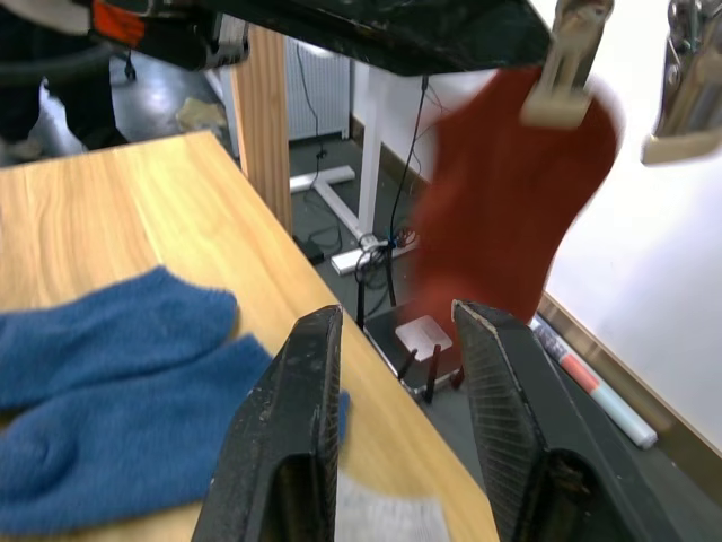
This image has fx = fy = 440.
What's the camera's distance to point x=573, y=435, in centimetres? 6 centimetres
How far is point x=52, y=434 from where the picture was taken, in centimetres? 22 centimetres
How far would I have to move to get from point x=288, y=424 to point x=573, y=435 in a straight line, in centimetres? 4 centimetres
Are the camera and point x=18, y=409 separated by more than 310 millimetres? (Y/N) N
